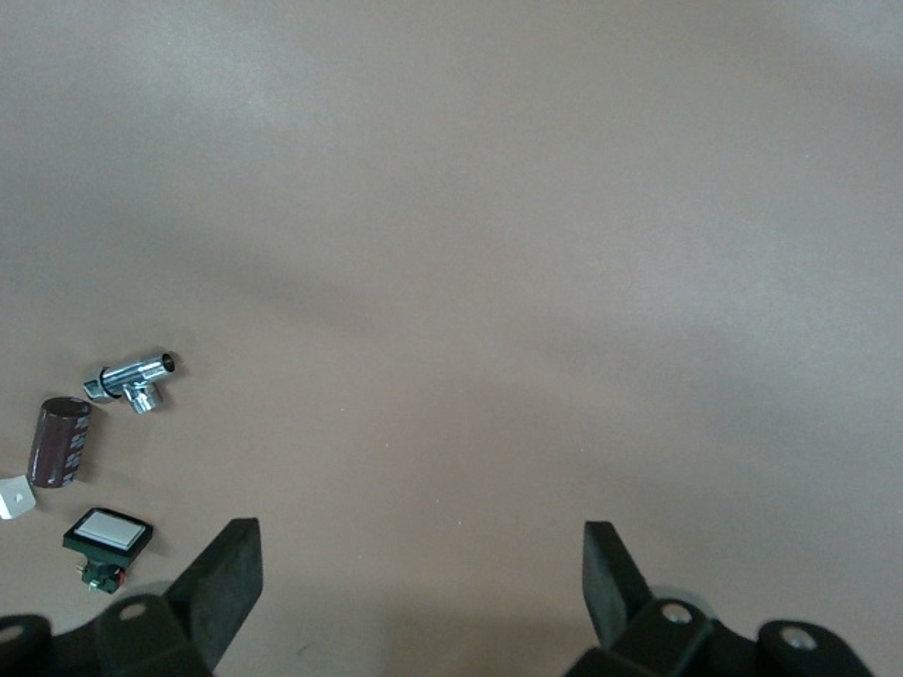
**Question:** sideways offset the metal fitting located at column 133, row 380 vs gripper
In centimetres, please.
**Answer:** left by 22

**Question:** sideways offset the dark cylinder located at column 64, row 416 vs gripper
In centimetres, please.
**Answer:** left by 27

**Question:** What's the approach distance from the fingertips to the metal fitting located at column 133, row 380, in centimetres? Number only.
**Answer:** 22

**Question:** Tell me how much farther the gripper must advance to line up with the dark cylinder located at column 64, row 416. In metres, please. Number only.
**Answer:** 0.22

